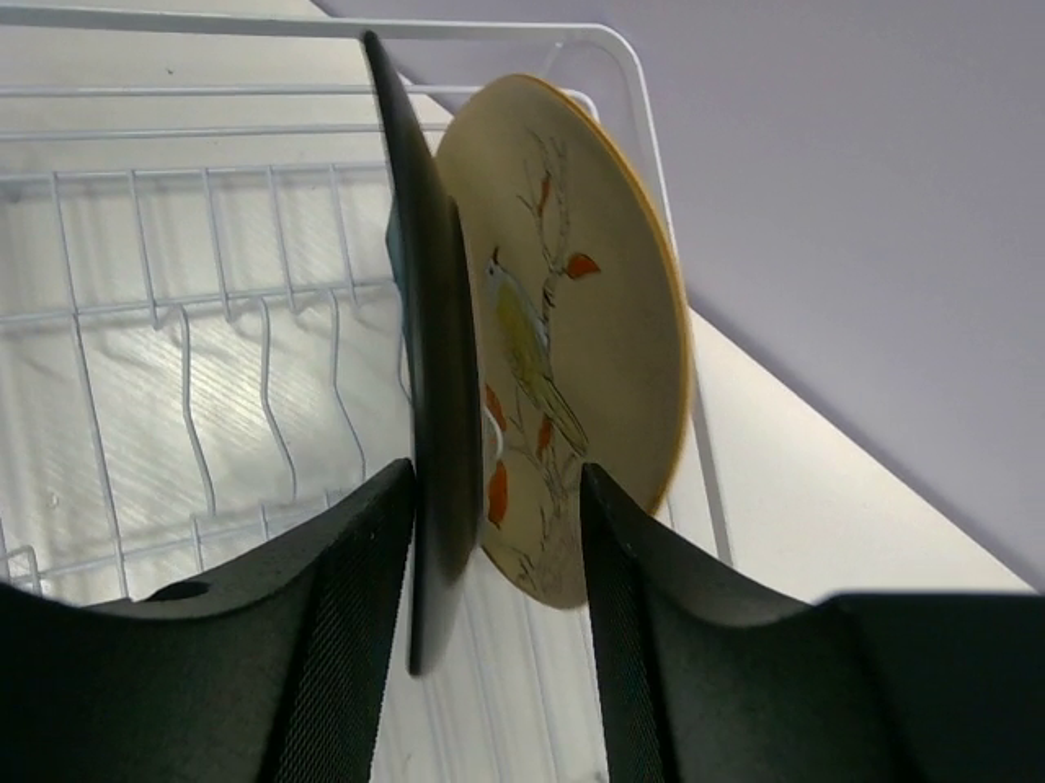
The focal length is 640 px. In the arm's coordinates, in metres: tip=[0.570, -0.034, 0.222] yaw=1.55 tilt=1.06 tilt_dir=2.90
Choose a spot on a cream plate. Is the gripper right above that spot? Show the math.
Cream plate: at (572, 309)
Where the gripper would land: (372, 476)
Error right in the picture ≈ 0.048 m
Error up in the picture ≈ 0.060 m
Picture right, in the arm's axes = (cos(yaw), sin(yaw)) = (cos(1.55), sin(1.55)) = (0.021, 1.000)
Picture up, in the arm's axes = (-sin(yaw), cos(yaw)) = (-1.000, 0.021)
Move = error right · picture right + error up · picture up = 0.048 · (0.021, 1.000) + 0.060 · (-1.000, 0.021) = (-0.059, 0.049) m
Target = tip + move = (0.570, -0.034) + (-0.059, 0.049) = (0.511, 0.015) m
Length of the move = √((-0.059)² + 0.049²) = 0.077 m
Lined up (within 0.02 m)? 0.077 ≥ 0.02, so no
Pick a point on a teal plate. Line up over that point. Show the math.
Teal plate: at (428, 376)
Where the gripper would land: (372, 476)
Error right in the picture ≈ -0.019 m (measured in the arm's xy plane; from this camera angle, the point appears right of the landing spot)
Error up in the picture ≈ 0.020 m
Picture right, in the arm's axes = (cos(yaw), sin(yaw)) = (cos(1.55), sin(1.55)) = (0.021, 1.000)
Picture up, in the arm's axes = (-sin(yaw), cos(yaw)) = (-1.000, 0.021)
Move = error right · picture right + error up · picture up = -0.019 · (0.021, 1.000) + 0.020 · (-1.000, 0.021) = (-0.020, -0.019) m
Target = tip + move = (0.570, -0.034) + (-0.020, -0.019) = (0.550, -0.053) m
Length of the move = √((-0.020)² + (-0.019)²) = 0.028 m
Lined up already (within 0.02 m)? 0.028 ≥ 0.02, so no
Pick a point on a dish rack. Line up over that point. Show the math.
Dish rack: at (213, 167)
Where the gripper would land: (372, 476)
Error right in the picture ≈ -0.088 m
Error up in the picture ≈ 0.154 m
Picture right, in the arm's axes = (cos(yaw), sin(yaw)) = (cos(1.55), sin(1.55)) = (0.021, 1.000)
Picture up, in the arm's axes = (-sin(yaw), cos(yaw)) = (-1.000, 0.021)
Move = error right · picture right + error up · picture up = -0.088 · (0.021, 1.000) + 0.154 · (-1.000, 0.021) = (-0.156, -0.085) m
Target = tip + move = (0.570, -0.034) + (-0.156, -0.085) = (0.414, -0.119) m
Length of the move = √((-0.156)² + (-0.085)²) = 0.178 m
Lined up already (within 0.02 m)? 0.178 ≥ 0.02, so no
